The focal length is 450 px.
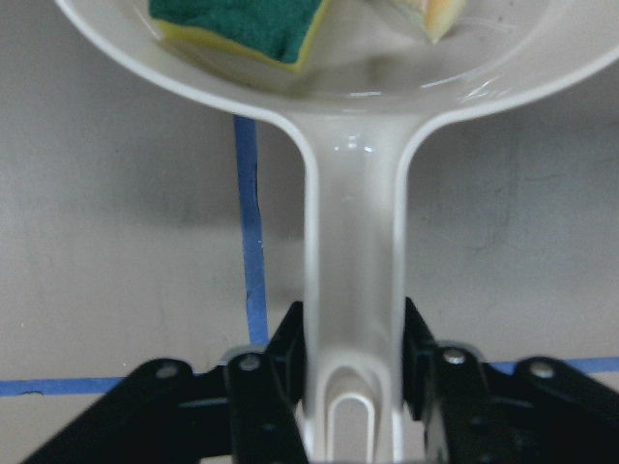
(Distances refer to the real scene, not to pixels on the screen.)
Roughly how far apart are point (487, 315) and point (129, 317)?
0.186 meters

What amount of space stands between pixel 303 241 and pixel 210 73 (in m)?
0.092

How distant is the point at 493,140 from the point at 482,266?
2.50 inches

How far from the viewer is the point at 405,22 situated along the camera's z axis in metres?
0.176

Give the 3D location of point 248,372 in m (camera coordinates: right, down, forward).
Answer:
(-0.015, 0.032, 0.100)

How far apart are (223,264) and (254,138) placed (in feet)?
0.211

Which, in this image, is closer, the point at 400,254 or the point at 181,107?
the point at 400,254

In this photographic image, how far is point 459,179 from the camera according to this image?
221 mm

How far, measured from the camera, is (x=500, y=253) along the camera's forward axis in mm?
230

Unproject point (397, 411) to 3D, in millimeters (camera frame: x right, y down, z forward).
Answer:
(25, 53, 132)

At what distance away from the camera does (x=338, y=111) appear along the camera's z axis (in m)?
0.155

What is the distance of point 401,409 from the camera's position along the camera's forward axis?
0.432 ft

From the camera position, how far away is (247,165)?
0.709ft

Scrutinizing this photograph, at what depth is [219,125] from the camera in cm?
21.2

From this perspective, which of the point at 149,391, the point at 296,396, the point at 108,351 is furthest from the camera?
the point at 108,351

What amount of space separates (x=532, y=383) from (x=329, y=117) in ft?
0.314

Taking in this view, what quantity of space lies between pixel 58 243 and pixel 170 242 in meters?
0.055

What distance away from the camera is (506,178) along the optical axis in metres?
0.222

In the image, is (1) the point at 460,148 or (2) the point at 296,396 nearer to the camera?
(2) the point at 296,396

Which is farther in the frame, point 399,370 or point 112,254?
point 112,254

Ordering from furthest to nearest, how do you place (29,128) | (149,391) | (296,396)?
(29,128)
(296,396)
(149,391)

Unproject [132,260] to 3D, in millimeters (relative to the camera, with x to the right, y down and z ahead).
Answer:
(-90, 15, 223)

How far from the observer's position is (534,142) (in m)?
0.219
